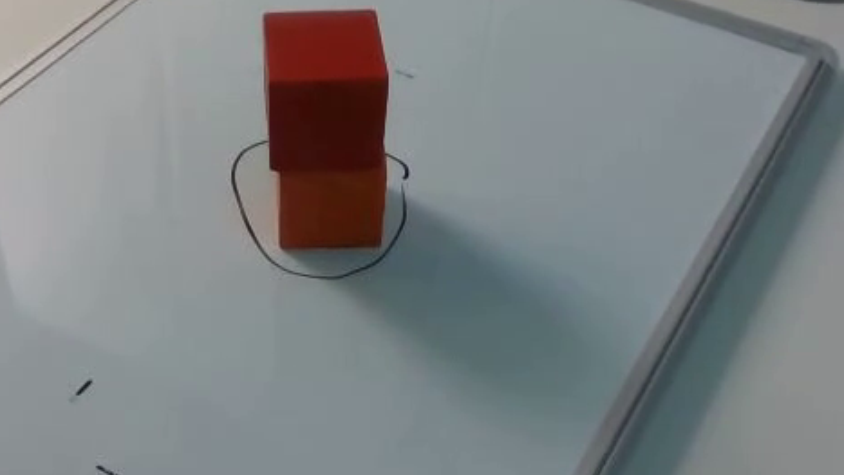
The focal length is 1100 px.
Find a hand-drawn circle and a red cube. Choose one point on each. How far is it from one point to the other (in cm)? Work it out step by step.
Hand-drawn circle: at (356, 270), depth ≈ 52.3 cm
Red cube: at (324, 53), depth ≈ 46.6 cm
Gap across the image ≈ 8.9 cm
Depth gap = 52.3 - 46.6 = 5.7 cm
Straight-line distance = √(gap across the image² + depth gap²) = √(8.9² + 5.7²) = 10.6 cm
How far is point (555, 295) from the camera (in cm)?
51.6
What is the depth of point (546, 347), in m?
0.49
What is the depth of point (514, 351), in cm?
49.3
